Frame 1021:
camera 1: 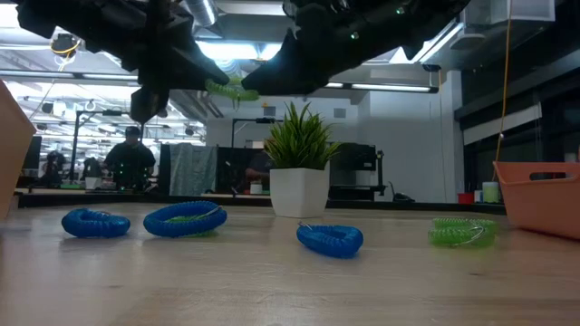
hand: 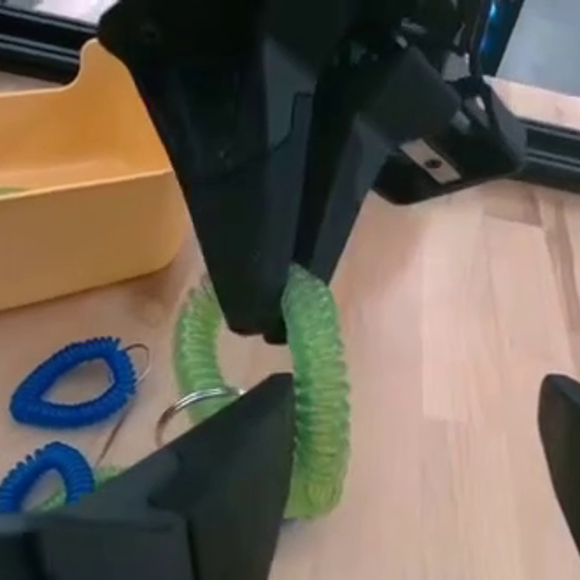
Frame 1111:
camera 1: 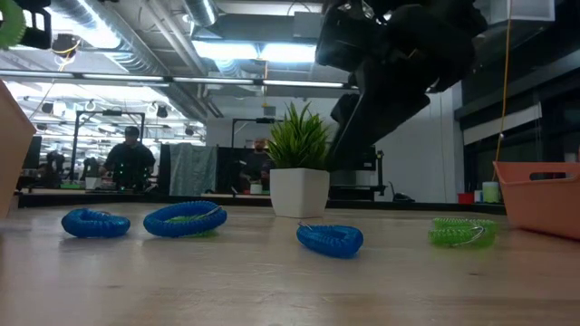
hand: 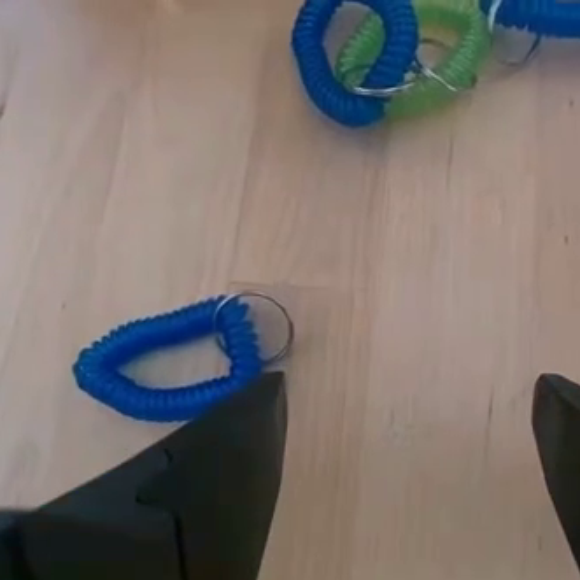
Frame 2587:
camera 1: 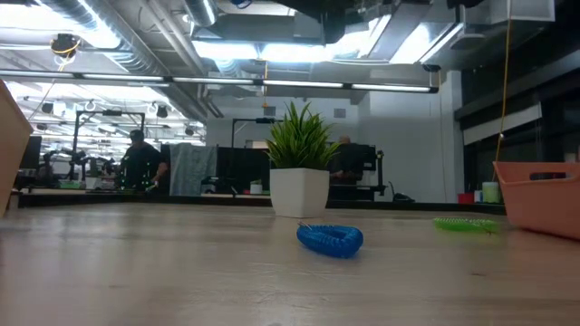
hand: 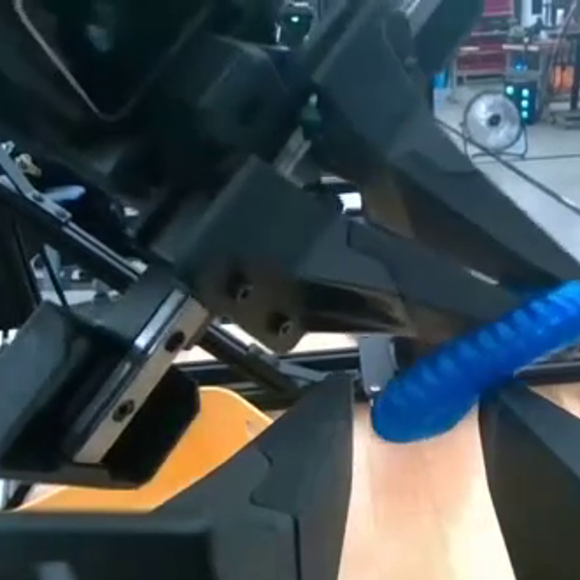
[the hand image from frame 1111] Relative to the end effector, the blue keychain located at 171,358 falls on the left.
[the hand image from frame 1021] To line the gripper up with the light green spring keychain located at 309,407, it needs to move 2.0 cm to the left.
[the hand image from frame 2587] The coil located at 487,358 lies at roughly 10.0 cm from the camera.
